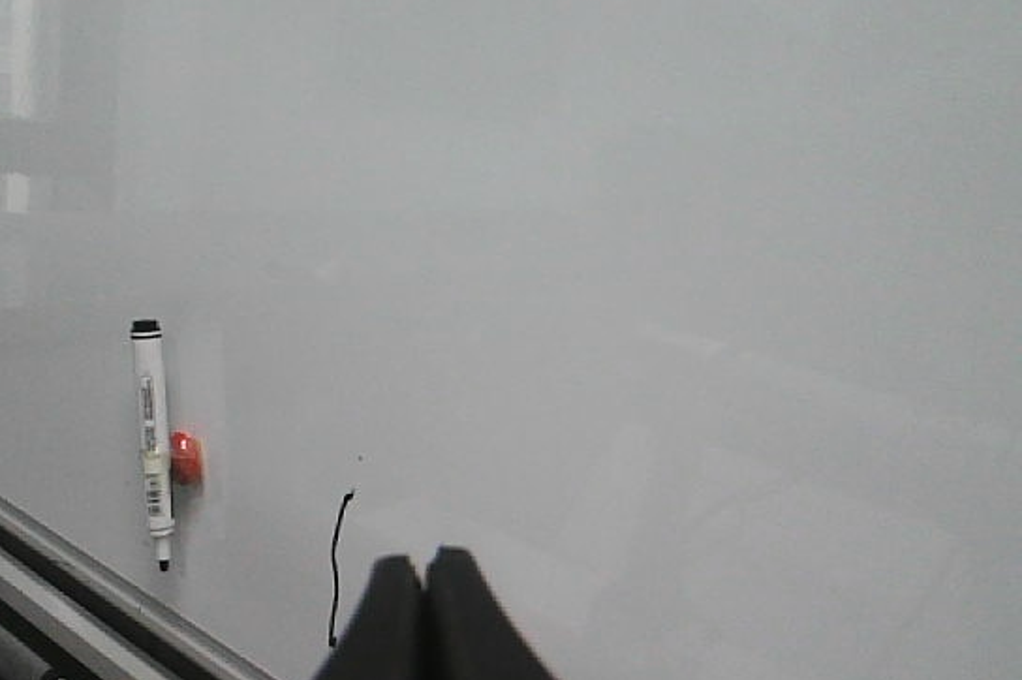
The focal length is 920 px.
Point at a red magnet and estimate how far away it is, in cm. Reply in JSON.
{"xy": [185, 446], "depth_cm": 49.5}
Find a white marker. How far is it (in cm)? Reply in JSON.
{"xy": [147, 333], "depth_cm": 48.4}
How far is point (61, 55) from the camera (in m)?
0.523
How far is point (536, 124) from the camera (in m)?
0.343
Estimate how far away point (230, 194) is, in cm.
45.3
